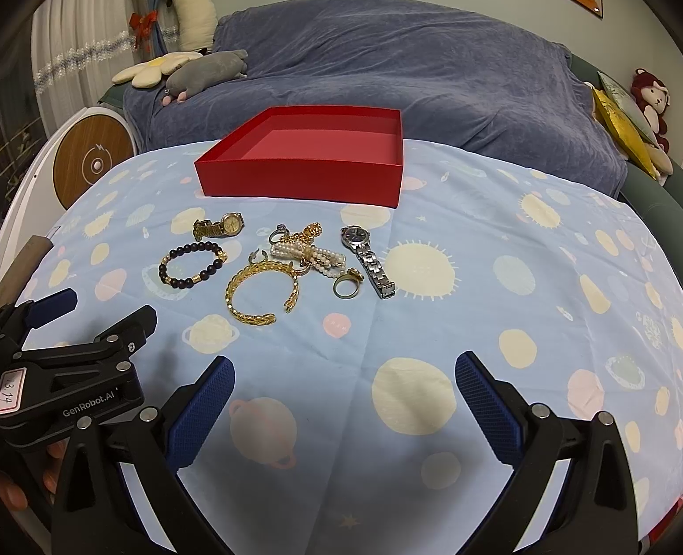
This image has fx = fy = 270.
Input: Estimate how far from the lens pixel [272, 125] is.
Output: 447 millimeters
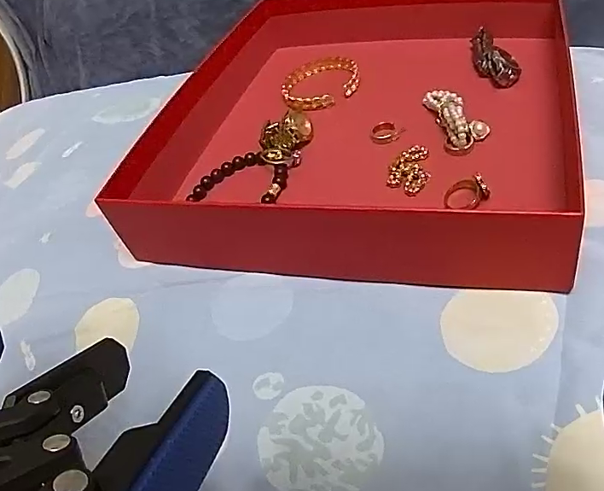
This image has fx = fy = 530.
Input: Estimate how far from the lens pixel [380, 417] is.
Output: 202 millimeters
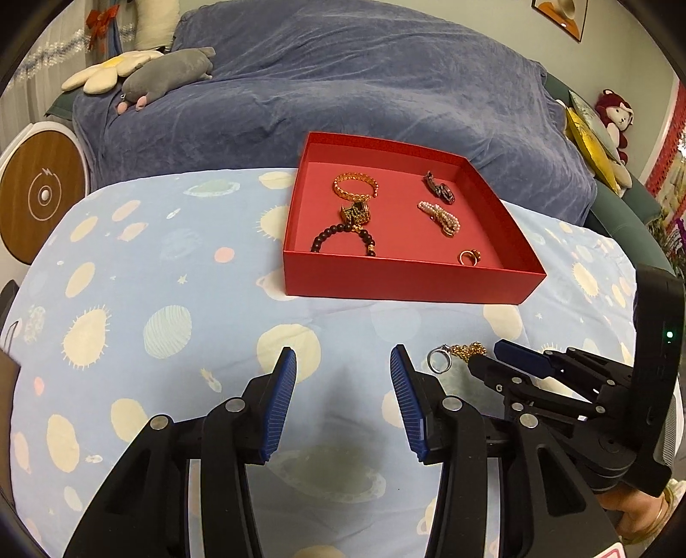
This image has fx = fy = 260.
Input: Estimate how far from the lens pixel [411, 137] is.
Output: 695 millimeters
